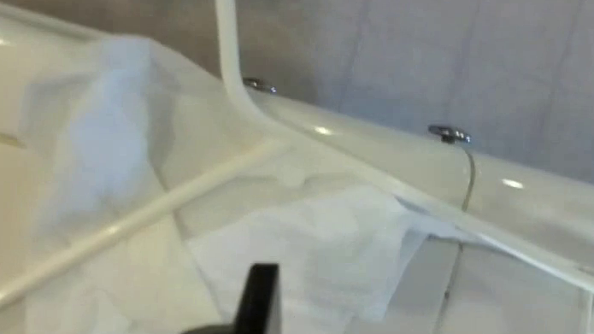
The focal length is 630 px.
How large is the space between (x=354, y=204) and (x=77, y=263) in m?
0.118

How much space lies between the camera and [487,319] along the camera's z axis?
11.89 inches

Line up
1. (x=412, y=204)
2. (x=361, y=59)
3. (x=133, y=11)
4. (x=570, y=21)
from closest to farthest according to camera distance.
(x=412, y=204), (x=133, y=11), (x=361, y=59), (x=570, y=21)

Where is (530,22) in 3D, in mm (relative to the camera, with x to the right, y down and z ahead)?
(492, -304, 1323)

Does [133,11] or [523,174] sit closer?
[523,174]

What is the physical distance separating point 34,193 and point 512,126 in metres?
1.248

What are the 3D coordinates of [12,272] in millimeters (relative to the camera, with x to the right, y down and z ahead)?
(-112, 42, 253)

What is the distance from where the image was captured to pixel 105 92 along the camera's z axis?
0.251 m

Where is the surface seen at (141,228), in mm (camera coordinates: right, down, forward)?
(-64, 26, 262)

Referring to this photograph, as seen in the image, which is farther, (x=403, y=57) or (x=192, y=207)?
(x=403, y=57)

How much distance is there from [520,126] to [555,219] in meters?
1.122

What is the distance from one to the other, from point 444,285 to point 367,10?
102.1 cm

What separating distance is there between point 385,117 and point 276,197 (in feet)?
3.425

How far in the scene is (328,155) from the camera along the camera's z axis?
0.272m

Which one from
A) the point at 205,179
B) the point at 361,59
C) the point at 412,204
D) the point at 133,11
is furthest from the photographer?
the point at 361,59

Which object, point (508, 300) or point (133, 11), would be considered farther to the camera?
point (133, 11)

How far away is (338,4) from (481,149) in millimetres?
436

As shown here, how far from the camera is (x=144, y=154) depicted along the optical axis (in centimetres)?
25.7

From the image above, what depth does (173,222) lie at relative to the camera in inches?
10.39

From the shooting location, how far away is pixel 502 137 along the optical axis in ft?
4.440

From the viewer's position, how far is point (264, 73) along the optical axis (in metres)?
1.223

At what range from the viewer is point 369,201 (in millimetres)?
279

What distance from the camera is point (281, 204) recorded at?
10.66 inches
